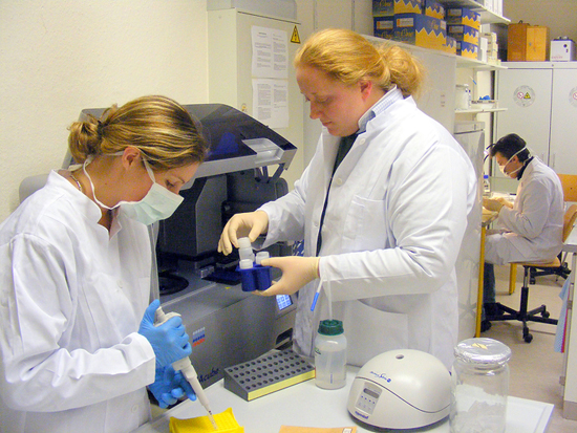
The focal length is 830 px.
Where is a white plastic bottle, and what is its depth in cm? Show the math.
Location: (330, 354)
Opposite edges: (330, 320), (330, 388)
Size in the image = 388 - 320 = 68 px
True size ≈ 15.0 cm
Depth = focal length · true size / size in the image = 830 · 15.0 / 68 = 183.1 cm
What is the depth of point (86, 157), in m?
1.657
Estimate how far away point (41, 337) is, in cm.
147.6
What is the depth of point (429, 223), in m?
1.821
